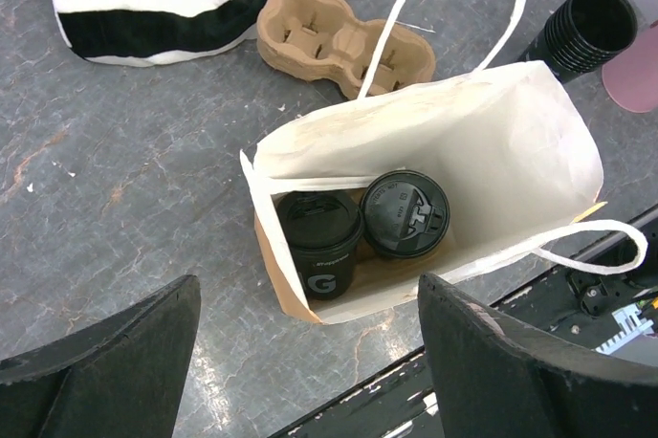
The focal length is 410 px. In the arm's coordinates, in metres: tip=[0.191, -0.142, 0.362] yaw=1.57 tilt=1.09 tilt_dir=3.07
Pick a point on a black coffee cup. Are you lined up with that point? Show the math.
Black coffee cup: pixel (405, 206)
Where the gripper would land if it went straight down: (288, 295)
Gap right in the picture ≈ 0.126 m
Gap up in the picture ≈ 0.094 m
Picture right, in the arm's axes = (cos(yaw), sin(yaw)) = (cos(1.57), sin(1.57)) = (0.001, 1.000)
Picture up, in the arm's axes = (-sin(yaw), cos(yaw)) = (-1.000, 0.001)
Move = gap right × picture right + gap up × picture up = 0.126 × (0.001, 1.000) + 0.094 × (-1.000, 0.001) = (-0.094, 0.126) m
New position = tip + move = (0.191, -0.142) + (-0.094, 0.126) = (0.097, -0.016) m
Distance to move = √((-0.094)² + 0.126²) = 0.157 m
Lined up (within 0.02 m)? 0.157 ≥ 0.02, so no
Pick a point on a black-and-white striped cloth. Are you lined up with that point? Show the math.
Black-and-white striped cloth: pixel (124, 32)
Where the gripper would land if it went straight down: (288, 295)
Gap right in the picture ≈ -0.171 m
Gap up in the picture ≈ 0.304 m
Picture right, in the arm's axes = (cos(yaw), sin(yaw)) = (cos(1.57), sin(1.57)) = (0.001, 1.000)
Picture up, in the arm's axes = (-sin(yaw), cos(yaw)) = (-1.000, 0.001)
Move = gap right × picture right + gap up × picture up = -0.171 × (0.001, 1.000) + 0.304 × (-1.000, 0.001) = (-0.304, -0.171) m
New position = tip + move = (0.191, -0.142) + (-0.304, -0.171) = (-0.113, -0.313) m
Distance to move = √((-0.304)² + (-0.171)²) = 0.349 m
Lined up (within 0.02 m)? 0.349 ≥ 0.02, so no
